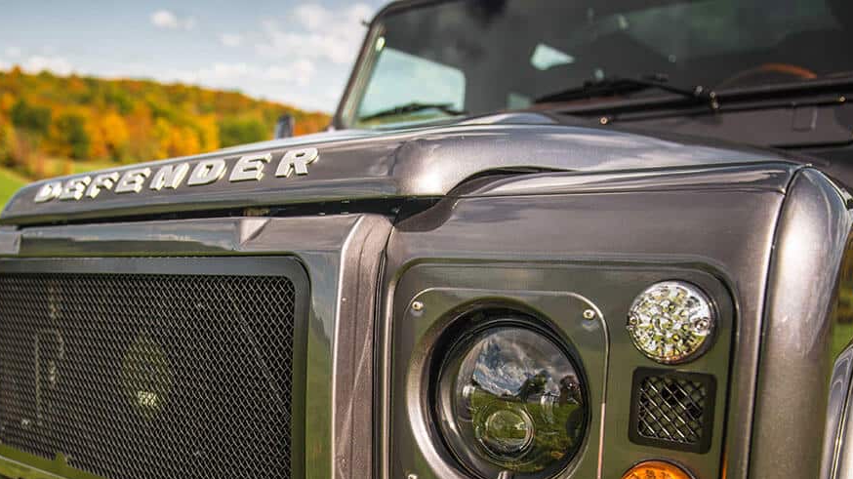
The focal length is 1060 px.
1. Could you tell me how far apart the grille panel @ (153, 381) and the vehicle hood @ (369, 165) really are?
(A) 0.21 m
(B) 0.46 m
B
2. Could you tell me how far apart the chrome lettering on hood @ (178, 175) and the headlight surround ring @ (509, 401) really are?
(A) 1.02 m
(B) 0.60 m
B
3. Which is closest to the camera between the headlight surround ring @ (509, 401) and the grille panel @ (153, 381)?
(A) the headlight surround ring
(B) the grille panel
A
